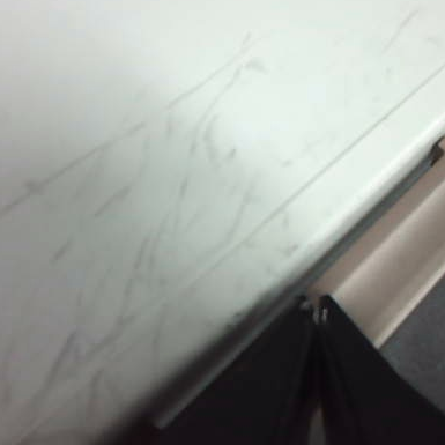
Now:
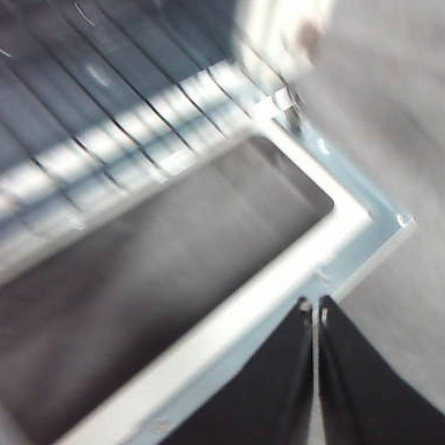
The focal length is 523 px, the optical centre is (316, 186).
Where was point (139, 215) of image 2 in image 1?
hidden
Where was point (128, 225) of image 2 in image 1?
hidden
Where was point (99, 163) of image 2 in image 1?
hidden
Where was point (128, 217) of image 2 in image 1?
hidden
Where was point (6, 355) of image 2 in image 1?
out of view
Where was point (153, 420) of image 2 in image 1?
out of view
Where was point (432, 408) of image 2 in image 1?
on the gripper
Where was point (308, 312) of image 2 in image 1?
on the gripper
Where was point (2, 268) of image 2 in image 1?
out of view
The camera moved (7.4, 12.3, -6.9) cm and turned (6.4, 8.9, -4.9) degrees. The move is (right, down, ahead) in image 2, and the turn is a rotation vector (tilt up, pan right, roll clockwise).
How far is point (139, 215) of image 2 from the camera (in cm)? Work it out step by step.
In image 1: hidden, so can't triangulate
Estimated depth ≈ 35.6 cm
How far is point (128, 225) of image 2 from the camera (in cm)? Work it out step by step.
In image 1: hidden, so can't triangulate
Estimated depth ≈ 35.0 cm
